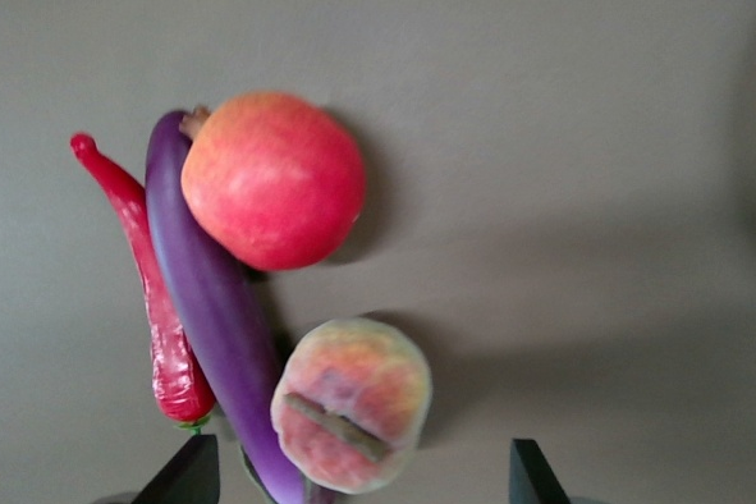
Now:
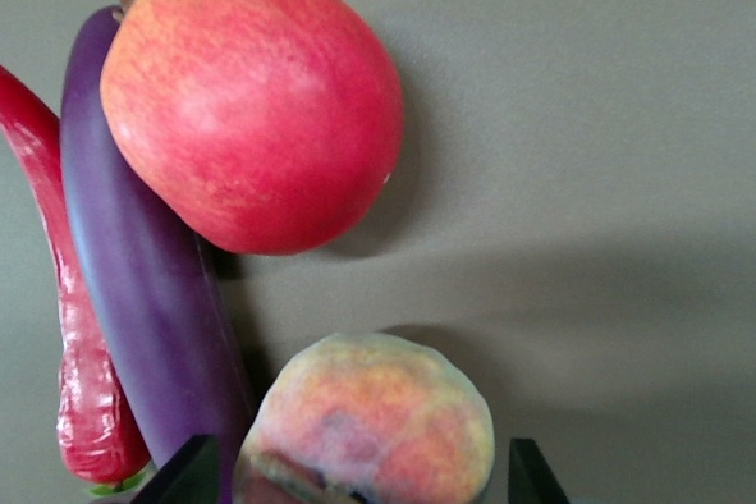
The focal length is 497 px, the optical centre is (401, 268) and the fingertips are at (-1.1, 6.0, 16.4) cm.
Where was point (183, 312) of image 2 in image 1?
[232, 308]
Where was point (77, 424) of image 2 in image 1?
[165, 383]
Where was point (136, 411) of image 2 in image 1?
[206, 372]
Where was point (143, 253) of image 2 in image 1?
[205, 271]
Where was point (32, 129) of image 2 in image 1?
[126, 196]
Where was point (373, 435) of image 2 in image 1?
[351, 383]
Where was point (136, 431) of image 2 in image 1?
[206, 385]
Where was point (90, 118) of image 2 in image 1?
[166, 188]
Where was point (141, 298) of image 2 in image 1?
[206, 300]
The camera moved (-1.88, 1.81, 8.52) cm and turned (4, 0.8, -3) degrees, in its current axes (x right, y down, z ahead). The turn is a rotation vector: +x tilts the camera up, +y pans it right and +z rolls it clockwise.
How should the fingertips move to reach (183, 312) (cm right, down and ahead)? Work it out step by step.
Match in image 1: (232, 308)
Lens distortion: small
With the camera's turn undone = (232, 308) rotated by (-4, -0.8, 3) degrees = (220, 334)
Parallax in x = 220 - 183 = 37 px
Pixels from centre = 220 - 401 = -181 px
Depth = (focal length × move right - pixels from centre × move ahead) / parallax = (497 × (-1.88) - (-181) × 8.52) / 37 = (-934.36 - (-1542.12)) / 37 = 607.76 / 37 = 16.4 cm
Right of the camera = (x - centre x) × depth / focal length = (183 - 401) × 16.4 / 497 = -7.2 cm
Down from the camera = (y - centre y) × depth / focal length = (312 - 268) × 16.4 / 497 = 1.5 cm
Offset = (right, down, depth) - fingertips = (-7.2, 1.5, 16.4) - (-1.1, 6.0, 16.4) = (-6.1, -4.5, 0.0) cm
Is that point where the fingertips would close? no
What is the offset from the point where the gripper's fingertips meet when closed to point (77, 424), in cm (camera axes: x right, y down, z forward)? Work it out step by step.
Match in image 1: (165, 383)
Lens distortion: small
With the camera's turn undone = (165, 383) rotated by (-4, -0.8, 3) degrees = (145, 408)
Parallax in x = 145 - 77 = 68 px
Pixels from centre = 145 - 401 = -256 px
Depth = (focal length × move right - pixels from centre × move ahead) / parallax = (497 × (-1.88) - (-256) × 8.52) / 68 = (-934.36 - (-2181.12)) / 68 = 1246.76 / 68 = 18.3 cm
Right of the camera ≈ -12.0 cm
Down from the camera ≈ 5.9 cm
Offset = (right, down, depth) - fingertips = (-12.0, 5.9, 18.3) - (-1.1, 6.0, 16.4) = (-10.9, -0.1, 1.9) cm
Is that point where the fingertips would close? no
